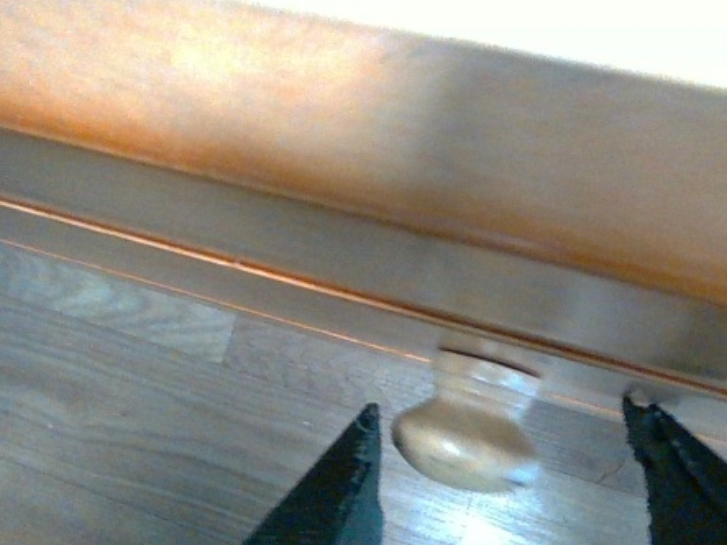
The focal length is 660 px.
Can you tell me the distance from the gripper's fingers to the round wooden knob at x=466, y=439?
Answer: 6 mm.
